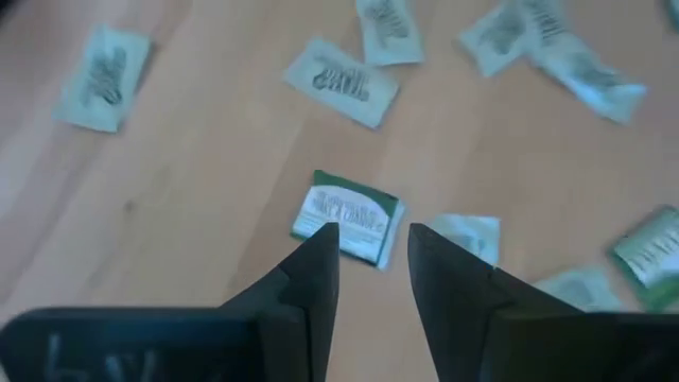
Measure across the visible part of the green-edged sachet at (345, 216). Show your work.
Physical size ≈ 5.2 cm
Opposite edges: (304, 201), (395, 235)
Size in pixels = √((395 - 304)² + (235 - 201)²) = 97 px
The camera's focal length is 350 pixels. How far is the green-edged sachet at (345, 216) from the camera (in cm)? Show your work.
Distance from the camera = focal length · physical size / size in pixels = 350 · 5.2 / 97 = 18.8 cm
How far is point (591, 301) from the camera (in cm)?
18.1
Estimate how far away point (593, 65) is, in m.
0.22
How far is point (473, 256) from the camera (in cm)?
8.1
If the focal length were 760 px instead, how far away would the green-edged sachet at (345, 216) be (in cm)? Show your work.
Distance from the camera = focal length · physical size / size in pixels = 760 · 5.2 / 97 = 40.7 cm
